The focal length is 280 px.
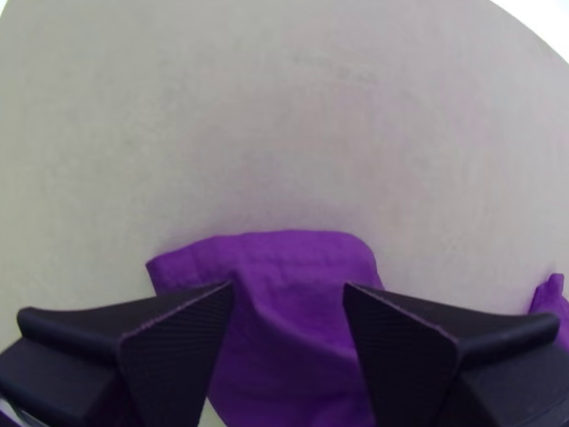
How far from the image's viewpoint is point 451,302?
18.7 centimetres

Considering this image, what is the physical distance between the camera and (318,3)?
15.1 centimetres

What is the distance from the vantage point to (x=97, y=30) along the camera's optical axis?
0.130 meters

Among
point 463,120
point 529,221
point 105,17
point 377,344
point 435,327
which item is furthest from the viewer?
point 529,221

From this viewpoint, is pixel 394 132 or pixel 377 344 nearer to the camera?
pixel 377 344

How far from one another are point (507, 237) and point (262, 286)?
21.9 centimetres

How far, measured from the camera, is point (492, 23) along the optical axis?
0.173 metres

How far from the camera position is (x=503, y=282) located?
0.644 ft

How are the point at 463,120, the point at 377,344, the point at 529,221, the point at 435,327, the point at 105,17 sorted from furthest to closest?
the point at 529,221
the point at 463,120
the point at 105,17
the point at 377,344
the point at 435,327

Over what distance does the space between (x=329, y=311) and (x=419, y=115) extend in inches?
5.49

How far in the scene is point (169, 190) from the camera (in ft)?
0.493

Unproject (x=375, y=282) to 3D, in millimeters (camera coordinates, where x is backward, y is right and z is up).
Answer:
(-138, 47, -35)

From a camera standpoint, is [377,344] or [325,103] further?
[325,103]

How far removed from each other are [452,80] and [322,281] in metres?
0.178

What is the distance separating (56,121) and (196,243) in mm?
130

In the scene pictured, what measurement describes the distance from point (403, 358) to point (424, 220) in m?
0.136

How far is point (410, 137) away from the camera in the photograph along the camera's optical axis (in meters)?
0.168

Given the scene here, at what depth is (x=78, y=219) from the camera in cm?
14.3

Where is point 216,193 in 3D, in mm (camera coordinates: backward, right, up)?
(-154, -38, 11)

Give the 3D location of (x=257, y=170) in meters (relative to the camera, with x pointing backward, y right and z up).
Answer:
(-0.156, -0.015, 0.024)

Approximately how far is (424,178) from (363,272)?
3.36 inches

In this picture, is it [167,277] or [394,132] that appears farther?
[394,132]

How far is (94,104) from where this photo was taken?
137 millimetres
